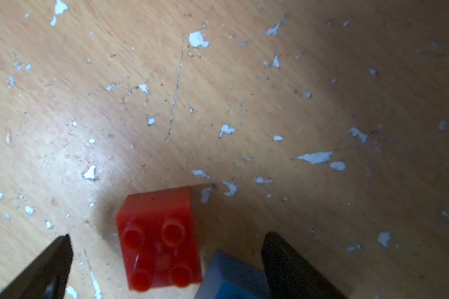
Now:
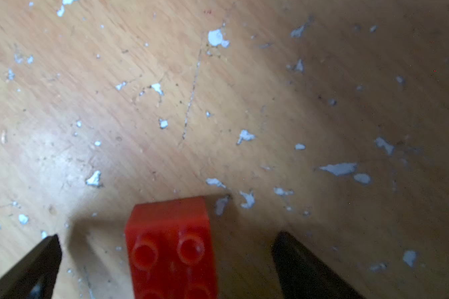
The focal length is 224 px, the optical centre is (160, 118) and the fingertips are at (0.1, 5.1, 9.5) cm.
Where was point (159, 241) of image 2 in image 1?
[146, 226]
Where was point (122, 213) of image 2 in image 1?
[116, 203]
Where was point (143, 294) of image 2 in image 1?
[133, 273]
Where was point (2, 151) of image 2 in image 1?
[8, 151]
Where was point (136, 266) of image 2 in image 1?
[126, 249]
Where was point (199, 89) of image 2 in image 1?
[182, 87]
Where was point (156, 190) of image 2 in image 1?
[146, 181]
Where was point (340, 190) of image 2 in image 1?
[317, 177]
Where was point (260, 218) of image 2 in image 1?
[242, 205]
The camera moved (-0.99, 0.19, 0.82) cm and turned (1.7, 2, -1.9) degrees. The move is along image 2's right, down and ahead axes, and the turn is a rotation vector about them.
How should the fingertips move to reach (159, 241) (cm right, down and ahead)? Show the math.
Match in image 1: (146, 226)
Lens distortion: small
Without the rotation = (146, 226) rotated by (-1.7, -2, 1.9) degrees = (134, 234)
Disparity in x = 134 - 159 = -25 px
Pixels from centre = 134 - 160 = -26 px
Depth = (focal length * move right - pixels from centre * move ahead) / disparity = (224 * (-0.99) - (-26) * 0.82) / (-25) = (-221.76 - (-21.32)) / (-25) = -200.44 / (-25) = 8.0 cm
Right of the camera ~ 0.0 cm
Down from the camera ~ 4.1 cm
From the fingertips = (right, down, depth) - fingertips = (0.0, 4.1, 8.0) - (0.1, 5.1, 9.5) = (-0.1, -1.0, -1.5) cm
Between the fingers? maybe
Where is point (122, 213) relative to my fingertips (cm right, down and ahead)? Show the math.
Match in image 1: (116, 203)
Lens distortion: small
Without the rotation = (116, 203) rotated by (-1.7, -2, 1.9) degrees = (104, 210)
Disparity in x = 104 - 122 = -18 px
Pixels from centre = 104 - 160 = -56 px
Depth = (focal length * move right - pixels from centre * move ahead) / disparity = (224 * (-0.99) - (-56) * 0.82) / (-18) = (-221.76 - (-45.92)) / (-18) = -175.84 / (-18) = 9.8 cm
Right of the camera ~ -1.7 cm
Down from the camera ~ 3.8 cm
From the fingertips = (right, down, depth) - fingertips = (-1.7, 3.8, 9.8) - (0.1, 5.1, 9.5) = (-1.8, -1.3, 0.3) cm
Between the fingers? maybe
